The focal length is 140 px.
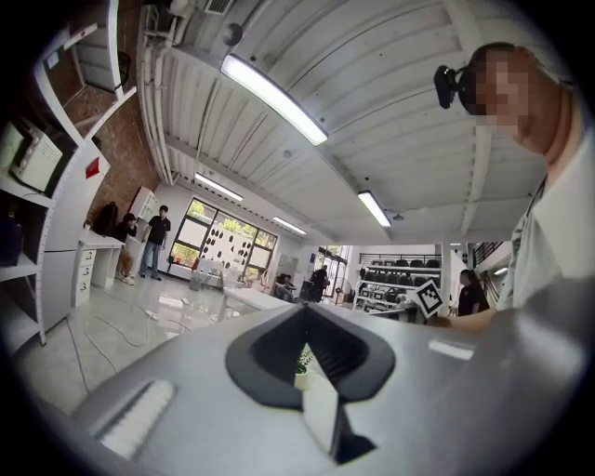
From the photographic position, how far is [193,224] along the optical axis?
404.4 centimetres

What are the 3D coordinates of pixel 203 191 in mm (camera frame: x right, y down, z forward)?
(-3106, -1480, 3920)

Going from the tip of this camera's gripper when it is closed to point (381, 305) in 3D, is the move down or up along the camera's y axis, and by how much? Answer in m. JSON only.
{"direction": "down", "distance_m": 1.639}

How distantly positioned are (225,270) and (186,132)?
3.917 m

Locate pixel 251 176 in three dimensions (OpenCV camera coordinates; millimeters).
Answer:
(-1045, -1352, 2857)

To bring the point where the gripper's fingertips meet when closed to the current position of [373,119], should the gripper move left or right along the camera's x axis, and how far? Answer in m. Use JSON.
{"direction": "right", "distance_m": 0.830}

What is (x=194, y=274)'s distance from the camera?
340.0 cm

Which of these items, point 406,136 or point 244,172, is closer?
point 406,136

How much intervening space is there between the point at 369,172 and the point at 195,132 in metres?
3.100

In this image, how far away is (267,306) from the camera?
4.808 ft

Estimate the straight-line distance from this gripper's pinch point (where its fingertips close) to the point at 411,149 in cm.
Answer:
223.3

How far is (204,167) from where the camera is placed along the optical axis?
110.22 inches

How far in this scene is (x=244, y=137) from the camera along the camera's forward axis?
1857 mm

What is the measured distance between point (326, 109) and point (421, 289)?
186.2 centimetres

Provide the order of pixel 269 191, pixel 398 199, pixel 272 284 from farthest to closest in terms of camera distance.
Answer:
pixel 272 284
pixel 269 191
pixel 398 199

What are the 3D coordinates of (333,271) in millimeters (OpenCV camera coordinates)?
(1323, 1297, 5253)

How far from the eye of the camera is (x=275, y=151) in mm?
2058

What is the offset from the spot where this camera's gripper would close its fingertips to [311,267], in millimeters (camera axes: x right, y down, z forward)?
(494, 1108, 5256)

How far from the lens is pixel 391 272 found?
133.53 inches

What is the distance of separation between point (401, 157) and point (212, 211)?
5.327 m

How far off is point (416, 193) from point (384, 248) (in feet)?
15.274

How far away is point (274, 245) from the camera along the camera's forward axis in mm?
5468

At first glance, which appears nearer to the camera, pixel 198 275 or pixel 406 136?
pixel 406 136

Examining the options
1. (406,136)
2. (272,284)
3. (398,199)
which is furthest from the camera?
(272,284)

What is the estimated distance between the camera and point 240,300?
59.32 inches

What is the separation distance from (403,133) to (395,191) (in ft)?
3.834

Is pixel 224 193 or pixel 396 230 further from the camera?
pixel 224 193
